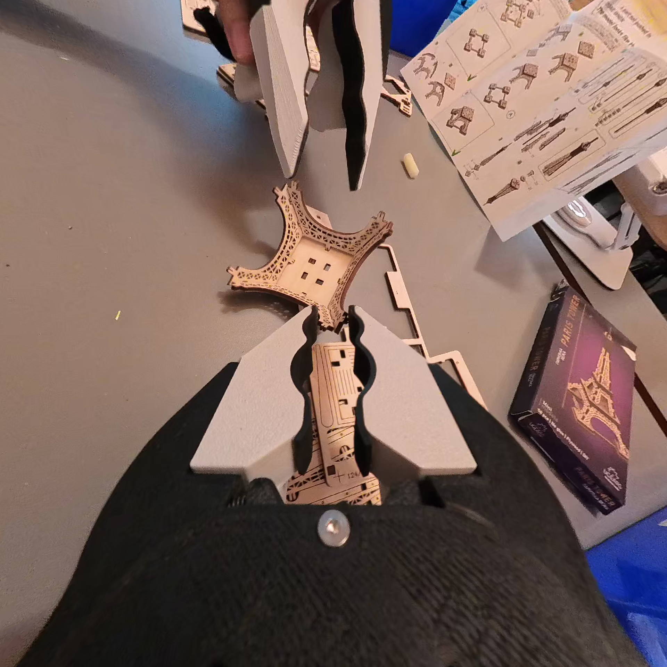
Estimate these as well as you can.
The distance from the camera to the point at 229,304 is 16.8 centimetres.
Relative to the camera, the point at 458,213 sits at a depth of 30.1 centimetres.
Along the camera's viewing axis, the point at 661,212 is 24.2 centimetres out.
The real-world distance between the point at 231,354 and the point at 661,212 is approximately 37.0 centimetres.
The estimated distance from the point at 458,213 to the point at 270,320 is 24.8 centimetres.
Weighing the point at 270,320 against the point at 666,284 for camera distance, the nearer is the point at 270,320.
